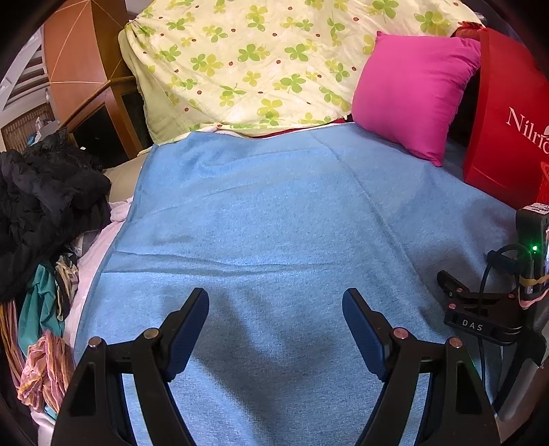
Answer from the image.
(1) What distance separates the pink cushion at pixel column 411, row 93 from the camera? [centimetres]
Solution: From the lens, the pink cushion at pixel column 411, row 93 is about 30 cm away.
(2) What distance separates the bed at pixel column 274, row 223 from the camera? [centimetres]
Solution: From the lens, the bed at pixel column 274, row 223 is about 31 cm away.
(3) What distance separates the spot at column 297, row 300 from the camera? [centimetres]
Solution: From the lens, the spot at column 297, row 300 is about 21 cm away.
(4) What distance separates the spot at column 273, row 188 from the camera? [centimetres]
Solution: From the lens, the spot at column 273, row 188 is about 37 cm away.
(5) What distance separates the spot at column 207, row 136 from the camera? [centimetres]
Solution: From the lens, the spot at column 207, row 136 is about 54 cm away.
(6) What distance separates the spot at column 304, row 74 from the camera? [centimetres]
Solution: From the lens, the spot at column 304, row 74 is about 67 cm away.
